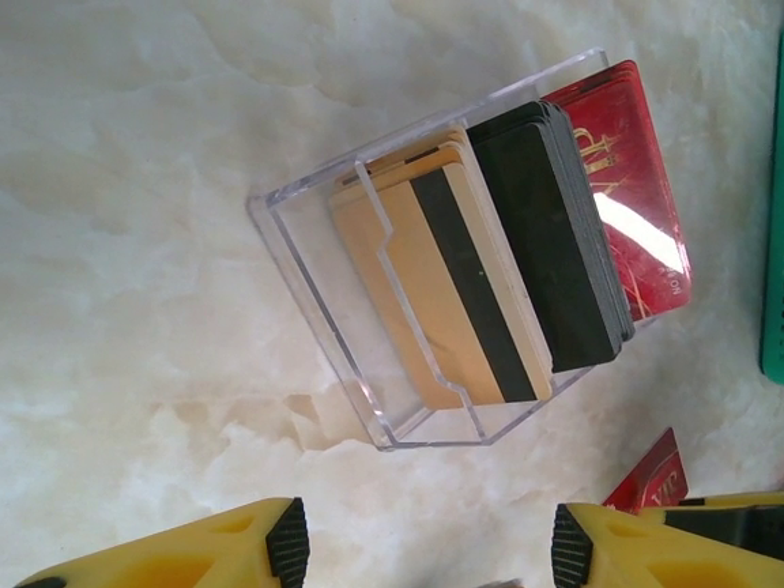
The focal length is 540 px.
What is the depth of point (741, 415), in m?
0.40
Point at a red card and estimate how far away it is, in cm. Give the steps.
Position in the image: (606, 105)
Edge pixels: (588, 77), (680, 306)
Size in the image = sqrt((680 - 588)^2 + (306 - 77)^2) = 247 px
Actual size ≈ 9.1 cm
Distance from the camera = focal length * actual size / size in the image = 540 * 9.1 / 247 = 19.9 cm
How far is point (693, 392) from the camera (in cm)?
35.3
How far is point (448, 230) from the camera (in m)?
0.17
